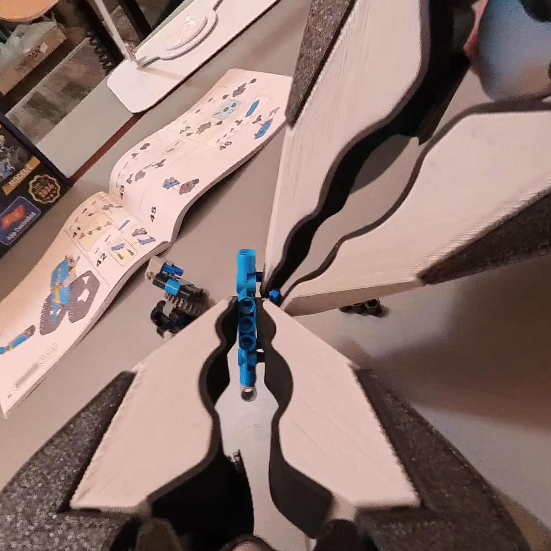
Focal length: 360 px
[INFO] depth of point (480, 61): 106 millimeters
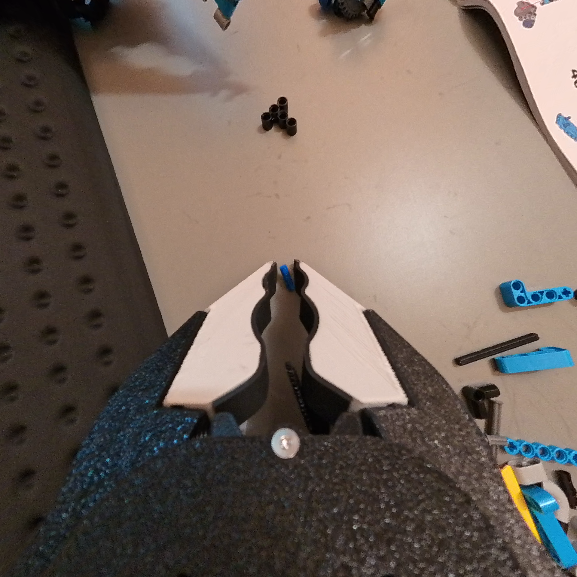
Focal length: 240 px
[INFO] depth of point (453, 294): 147 millimeters
